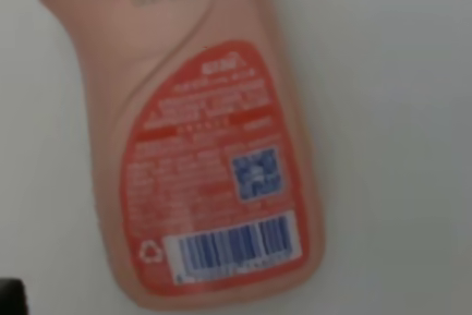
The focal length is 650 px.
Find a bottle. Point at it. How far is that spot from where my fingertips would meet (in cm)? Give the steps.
Where the fingertips would meet: pixel (265, 308), depth: about 12.0 cm
Bottle: pixel (193, 124), depth: about 14.8 cm
Ahead = object depth - fingertip depth = 14.8 - 12.0 = 2.8 cm
Right of the fingertips: about -1.5 cm
Down from the fingertips: about -3.4 cm
Distance = sqrt(ahead^2 + right^2 + down^2) = sqrt(2.8^2 + (-1.5)^2 + (-3.4)^2) = 4.7 cm
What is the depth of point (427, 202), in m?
0.185
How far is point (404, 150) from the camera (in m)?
0.182
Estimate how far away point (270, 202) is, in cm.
15.4
